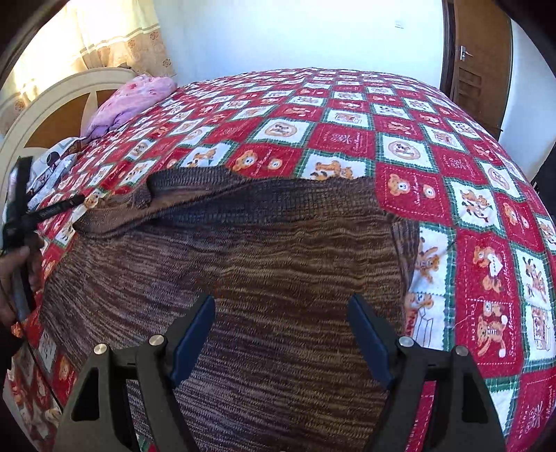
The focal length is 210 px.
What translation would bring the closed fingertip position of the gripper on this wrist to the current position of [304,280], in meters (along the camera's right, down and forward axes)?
(0.015, -0.009, 0.011)

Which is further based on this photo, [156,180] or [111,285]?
[156,180]

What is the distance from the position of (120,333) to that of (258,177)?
0.720 ft

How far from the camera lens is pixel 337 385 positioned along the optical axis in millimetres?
91

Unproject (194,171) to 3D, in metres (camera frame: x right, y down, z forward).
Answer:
(-0.110, -0.086, 0.247)

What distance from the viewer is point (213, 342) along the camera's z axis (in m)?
0.123

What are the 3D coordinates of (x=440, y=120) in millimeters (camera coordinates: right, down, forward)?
(367, -271, 327)

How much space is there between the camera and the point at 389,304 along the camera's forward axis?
0.113 m

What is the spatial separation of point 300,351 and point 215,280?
0.260 ft

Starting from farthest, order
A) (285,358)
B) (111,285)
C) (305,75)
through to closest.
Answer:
(305,75), (111,285), (285,358)

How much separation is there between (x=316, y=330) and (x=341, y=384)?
1.45 inches

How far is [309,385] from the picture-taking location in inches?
3.78

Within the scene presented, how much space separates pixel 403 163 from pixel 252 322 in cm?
26.4

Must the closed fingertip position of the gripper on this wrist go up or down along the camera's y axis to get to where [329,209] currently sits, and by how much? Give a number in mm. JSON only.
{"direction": "up", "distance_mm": 62}

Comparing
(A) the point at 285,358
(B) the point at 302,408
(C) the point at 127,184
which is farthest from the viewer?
(C) the point at 127,184

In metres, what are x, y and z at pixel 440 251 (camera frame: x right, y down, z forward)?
(0.146, 0.011, 0.155)

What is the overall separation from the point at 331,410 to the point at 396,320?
0.063 metres

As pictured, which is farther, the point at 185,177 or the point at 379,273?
the point at 185,177

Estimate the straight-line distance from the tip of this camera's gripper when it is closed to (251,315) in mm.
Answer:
23

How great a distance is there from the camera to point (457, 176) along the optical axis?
21.2 cm

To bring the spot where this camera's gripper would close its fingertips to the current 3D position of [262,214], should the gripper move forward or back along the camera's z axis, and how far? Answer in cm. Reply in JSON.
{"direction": "forward", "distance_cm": 5.8}

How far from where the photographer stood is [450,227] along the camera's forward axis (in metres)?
0.168

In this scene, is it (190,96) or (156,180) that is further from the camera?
(190,96)

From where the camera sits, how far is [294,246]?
0.526 feet

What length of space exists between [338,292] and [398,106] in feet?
1.622

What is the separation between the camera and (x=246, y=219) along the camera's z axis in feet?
0.612

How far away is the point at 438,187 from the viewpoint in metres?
0.204
